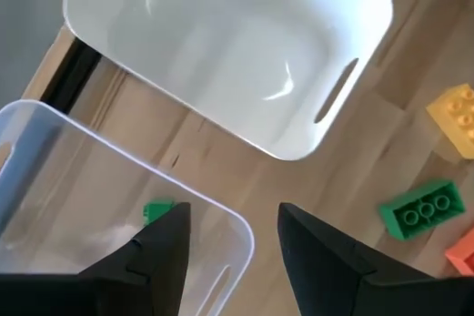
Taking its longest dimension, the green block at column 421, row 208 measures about 70 mm.
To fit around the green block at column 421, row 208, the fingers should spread 37 mm.
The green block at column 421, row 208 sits 276 mm from the camera.
